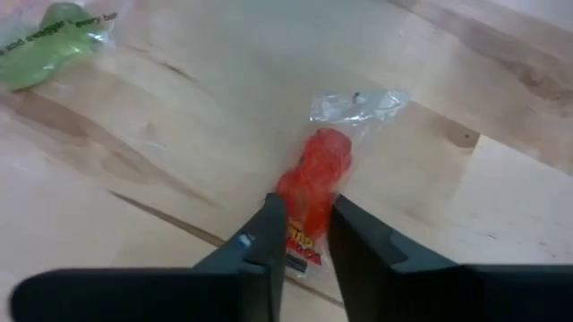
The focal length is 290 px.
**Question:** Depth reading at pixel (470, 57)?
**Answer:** 12.1 cm

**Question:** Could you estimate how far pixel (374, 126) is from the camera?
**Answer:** 11.9 cm

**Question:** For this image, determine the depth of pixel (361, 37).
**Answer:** 12.2 cm

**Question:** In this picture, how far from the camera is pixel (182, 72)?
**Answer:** 12.0 cm

